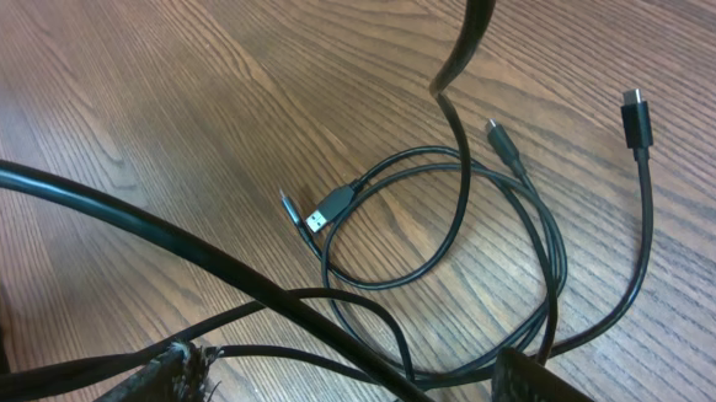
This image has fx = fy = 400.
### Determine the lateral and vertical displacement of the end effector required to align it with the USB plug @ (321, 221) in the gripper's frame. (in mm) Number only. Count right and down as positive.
(-25, 51)

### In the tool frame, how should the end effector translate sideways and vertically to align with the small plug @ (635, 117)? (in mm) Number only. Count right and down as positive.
(155, -31)

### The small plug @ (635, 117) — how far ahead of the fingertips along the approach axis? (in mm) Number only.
153

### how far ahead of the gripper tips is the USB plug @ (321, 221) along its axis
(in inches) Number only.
7.5

